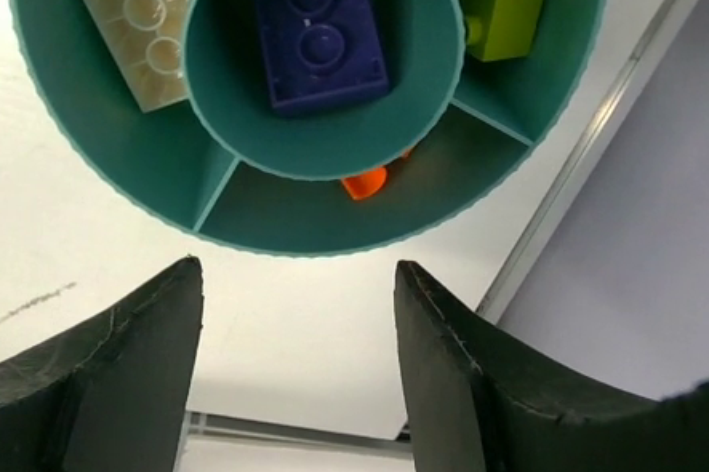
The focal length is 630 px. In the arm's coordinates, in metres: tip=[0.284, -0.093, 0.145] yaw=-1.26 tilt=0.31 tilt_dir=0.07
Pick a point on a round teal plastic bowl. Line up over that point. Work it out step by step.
Round teal plastic bowl: pixel (268, 213)
Going straight down, the gripper lands at: (285, 62)
Error right in the image ≈ -0.008 m
Error up in the image ≈ -0.023 m
Image right, in the arm's axes = (cos(yaw), sin(yaw)) = (cos(-1.26), sin(-1.26)) = (0.306, -0.952)
Image up, in the arm's axes = (-sin(yaw), cos(yaw)) = (0.952, 0.306)
Move = error right × image right + error up × image up = -0.008 × (0.306, -0.952) + (-0.023) × (0.952, 0.306) = (-0.024, 0.001) m
Goal = tip + move = (0.284, -0.093) + (-0.024, 0.001) = (0.260, -0.092) m
Length of the move = √((-0.024)² + 0.001²) = 0.024 m
Lined up to begin with (within 0.02 m)? 0.024 ≥ 0.02, so no
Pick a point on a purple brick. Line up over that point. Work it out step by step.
Purple brick: pixel (317, 26)
Going straight down, the gripper lands at: (285, 62)
Error right in the image ≈ 0.009 m
Error up in the image ≈ 0.041 m
Image right, in the arm's axes = (cos(yaw), sin(yaw)) = (cos(-1.26), sin(-1.26)) = (0.306, -0.952)
Image up, in the arm's axes = (-sin(yaw), cos(yaw)) = (0.952, 0.306)
Move = error right × image right + error up × image up = 0.009 × (0.306, -0.952) + 0.041 × (0.952, 0.306) = (0.042, 0.004) m
Goal = tip + move = (0.284, -0.093) + (0.042, 0.004) = (0.326, -0.089) m
Length of the move = √(0.042² + 0.004²) = 0.042 m
Lined up to begin with (within 0.02 m)? 0.042 ≥ 0.02, so no
